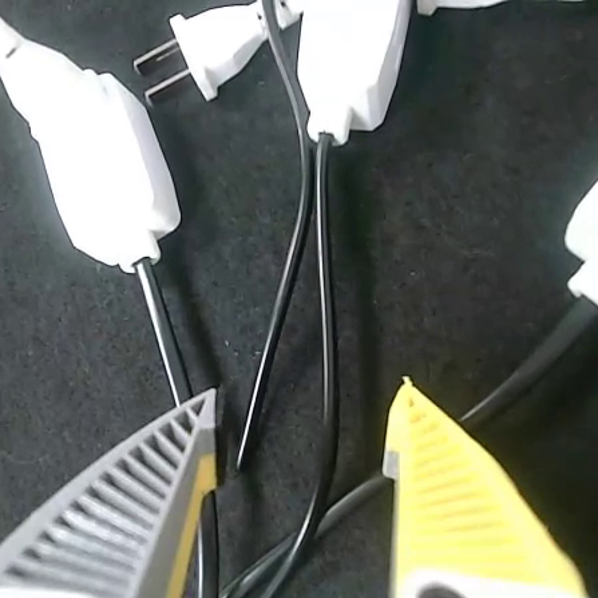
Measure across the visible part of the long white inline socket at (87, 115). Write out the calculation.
True size ~ 3.0 cm
Edges: (38, 144), (130, 91)
Apparent size = sqrt((130 - 38)**2 + (144 - 91)**2) = 106 px
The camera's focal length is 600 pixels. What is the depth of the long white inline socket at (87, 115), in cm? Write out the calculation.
Distance from the camera = focal length * true size / apparent size = 600 * 3.0 / 106 = 17.0 cm
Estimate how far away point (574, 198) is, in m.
0.137
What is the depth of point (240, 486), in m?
0.157
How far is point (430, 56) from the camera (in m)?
0.157
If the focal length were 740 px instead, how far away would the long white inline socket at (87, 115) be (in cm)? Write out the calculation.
Distance from the camera = focal length * true size / apparent size = 740 * 3.0 / 106 = 20.9 cm
